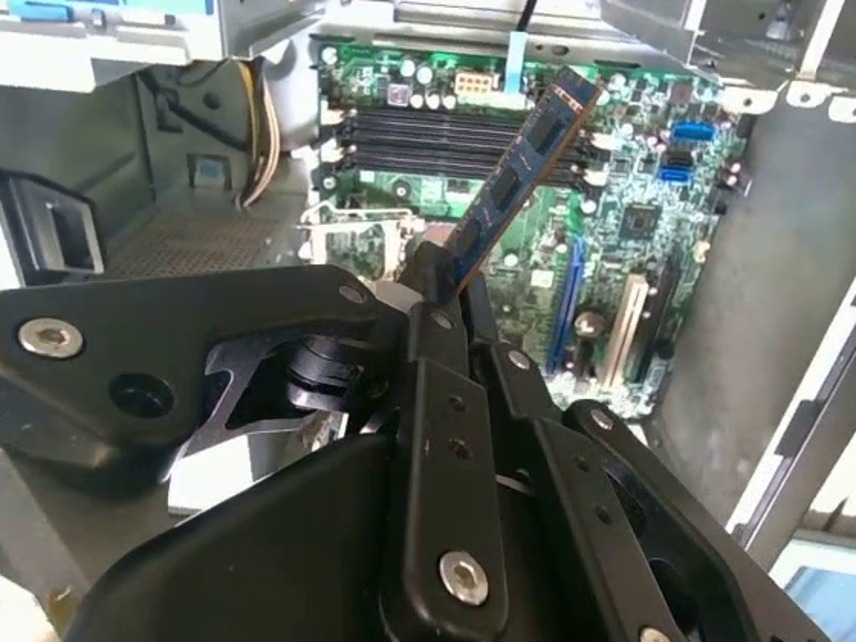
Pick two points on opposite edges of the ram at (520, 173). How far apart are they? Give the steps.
Physical size: about 5.5 cm
Endpoints: (451, 281), (584, 76)
Apparent size = sqrt((584 - 451)^2 + (281 - 76)^2) = 244 px
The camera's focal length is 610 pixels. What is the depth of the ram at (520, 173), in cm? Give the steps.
Distance from the camera = focal length * physical size / apparent size = 610 * 5.5 / 244 = 13.8 cm
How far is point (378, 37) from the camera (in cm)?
32.8
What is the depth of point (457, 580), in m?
0.062
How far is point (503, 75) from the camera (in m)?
0.322
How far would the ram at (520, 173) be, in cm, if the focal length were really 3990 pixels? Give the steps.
Distance from the camera = focal length * physical size / apparent size = 3990 * 5.5 / 244 = 89.9 cm
